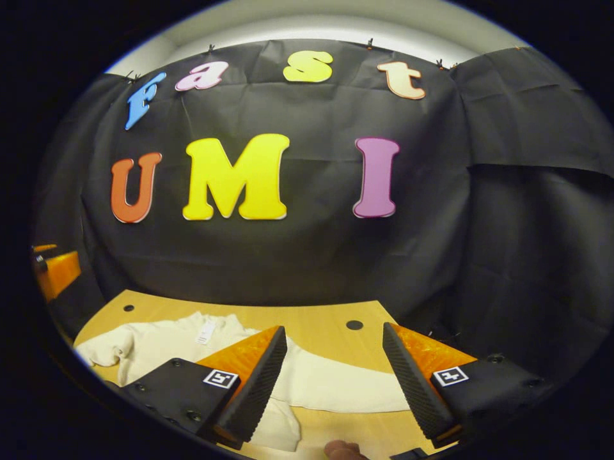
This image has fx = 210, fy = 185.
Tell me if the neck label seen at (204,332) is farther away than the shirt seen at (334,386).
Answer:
yes
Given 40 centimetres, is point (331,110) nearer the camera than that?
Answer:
no
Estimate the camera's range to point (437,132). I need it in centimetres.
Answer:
59.6 centimetres
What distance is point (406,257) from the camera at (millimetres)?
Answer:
709 millimetres
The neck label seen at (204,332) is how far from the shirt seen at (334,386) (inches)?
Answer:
17.0 inches
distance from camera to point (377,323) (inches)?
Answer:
23.3 inches
